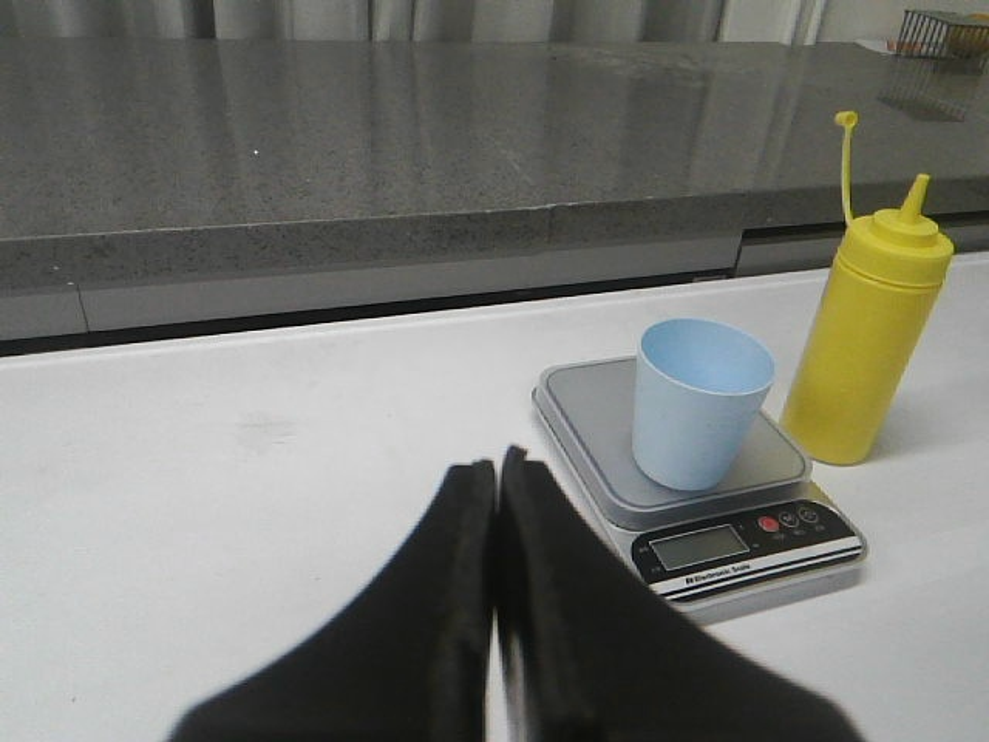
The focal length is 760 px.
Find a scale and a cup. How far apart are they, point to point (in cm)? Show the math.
Scale: at (757, 541), depth: about 44.5 cm
Cup: at (702, 370), depth: about 46.5 cm
Offset across the image: about 10.3 cm
Depth offset = 46.5 - 44.5 = 2.0 cm
Distance = sqrt(offset across the image^2 + depth offset^2) = sqrt(10.3^2 + 2.0^2) = 10.5 cm
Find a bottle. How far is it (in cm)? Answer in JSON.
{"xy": [893, 254], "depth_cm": 45.5}
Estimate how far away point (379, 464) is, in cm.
50.9
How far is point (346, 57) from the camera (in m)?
1.047
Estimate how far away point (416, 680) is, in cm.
6.3
